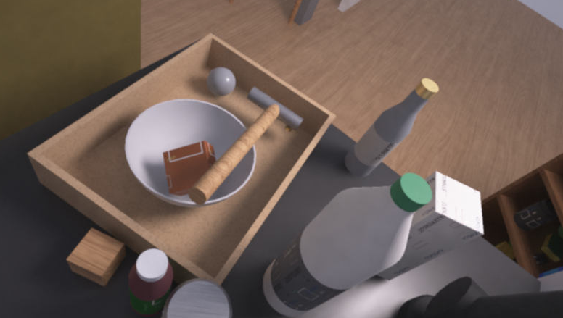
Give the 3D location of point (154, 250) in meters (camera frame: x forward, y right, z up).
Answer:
(0.351, -0.131, -0.094)

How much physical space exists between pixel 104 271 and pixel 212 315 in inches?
6.01

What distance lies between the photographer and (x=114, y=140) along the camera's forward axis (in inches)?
22.35

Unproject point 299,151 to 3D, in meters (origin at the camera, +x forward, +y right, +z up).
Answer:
(0.688, 0.035, 0.016)

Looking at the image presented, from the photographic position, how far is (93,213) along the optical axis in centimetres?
46.2

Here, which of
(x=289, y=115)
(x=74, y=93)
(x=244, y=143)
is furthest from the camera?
(x=74, y=93)

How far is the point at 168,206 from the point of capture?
0.54m

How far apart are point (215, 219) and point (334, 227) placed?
0.27m

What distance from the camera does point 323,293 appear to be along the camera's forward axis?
40.2 cm

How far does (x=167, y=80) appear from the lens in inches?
24.70

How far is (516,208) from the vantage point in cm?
127.7

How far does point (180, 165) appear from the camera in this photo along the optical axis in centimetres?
51.1

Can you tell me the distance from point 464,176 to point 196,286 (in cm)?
184.3

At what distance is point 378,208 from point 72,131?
421 millimetres

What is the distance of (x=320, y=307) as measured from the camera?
0.53 metres

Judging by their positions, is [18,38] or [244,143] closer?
[244,143]

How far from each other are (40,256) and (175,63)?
1.207 feet

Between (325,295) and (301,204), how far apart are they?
23.0 centimetres

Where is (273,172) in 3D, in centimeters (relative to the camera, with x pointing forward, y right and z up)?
(63.8, -1.4, -2.6)

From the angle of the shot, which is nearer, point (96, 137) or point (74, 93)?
point (96, 137)

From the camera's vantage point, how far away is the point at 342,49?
2.18m

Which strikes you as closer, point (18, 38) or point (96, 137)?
point (96, 137)

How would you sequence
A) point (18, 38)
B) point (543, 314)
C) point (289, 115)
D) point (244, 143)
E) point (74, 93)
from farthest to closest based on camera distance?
1. point (74, 93)
2. point (18, 38)
3. point (289, 115)
4. point (244, 143)
5. point (543, 314)
